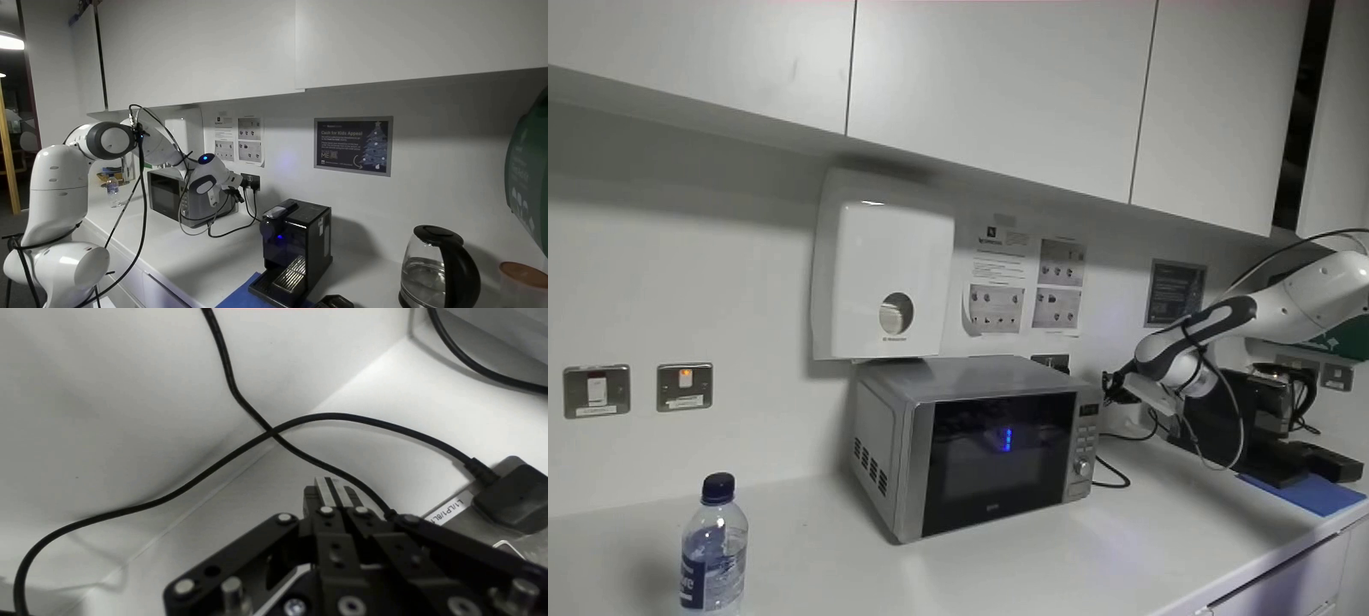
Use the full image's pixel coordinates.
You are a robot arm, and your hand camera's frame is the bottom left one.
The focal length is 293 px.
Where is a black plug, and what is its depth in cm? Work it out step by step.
Pixel: (514, 496)
Endpoints: (502, 524), (536, 470)
Span in the image = sqrt((536 - 502)^2 + (524 - 470)^2) = 64 px
True span: about 4.9 cm
Distance from the camera = focal length * true span / span in the image = 293 * 4.9 / 64 = 22.4 cm
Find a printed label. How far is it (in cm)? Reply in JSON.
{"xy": [448, 513], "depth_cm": 25.7}
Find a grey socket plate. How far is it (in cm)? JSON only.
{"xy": [471, 524], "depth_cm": 24.7}
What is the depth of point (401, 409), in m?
0.305
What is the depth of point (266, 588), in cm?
10.7
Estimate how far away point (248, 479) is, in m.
0.362
